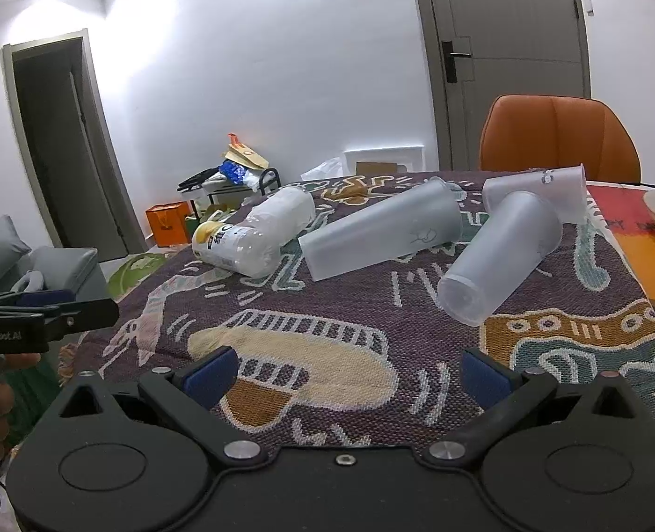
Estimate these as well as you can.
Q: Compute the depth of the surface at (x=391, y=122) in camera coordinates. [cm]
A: 177.5 cm
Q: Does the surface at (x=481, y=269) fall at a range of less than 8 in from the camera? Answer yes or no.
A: no
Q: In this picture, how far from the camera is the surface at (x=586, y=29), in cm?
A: 107.0 cm
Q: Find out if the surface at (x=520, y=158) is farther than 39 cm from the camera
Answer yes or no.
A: yes
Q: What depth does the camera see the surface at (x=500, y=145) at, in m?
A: 0.775 m
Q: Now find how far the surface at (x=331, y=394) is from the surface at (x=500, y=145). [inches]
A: 31.1 in
